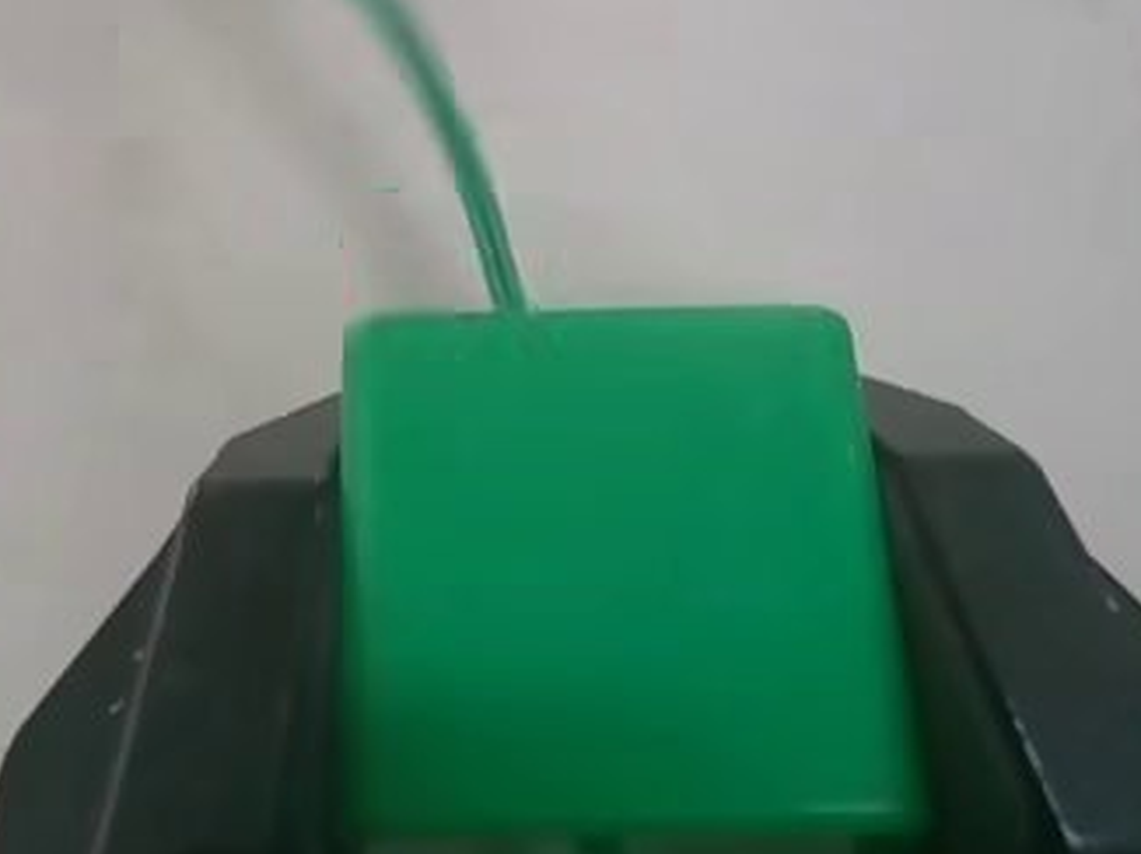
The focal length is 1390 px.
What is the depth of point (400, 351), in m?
0.080
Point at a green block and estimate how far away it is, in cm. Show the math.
Position in the image: (621, 617)
Edge pixels: (347, 634), (893, 620)
Apparent size = sqrt((893 - 347)**2 + (634 - 620)**2) = 546 px
True size ~ 2.8 cm
Depth = focal length * true size / apparent size = 1390 * 2.8 / 546 = 7.1 cm
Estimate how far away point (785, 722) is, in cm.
6.8
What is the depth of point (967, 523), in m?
0.070
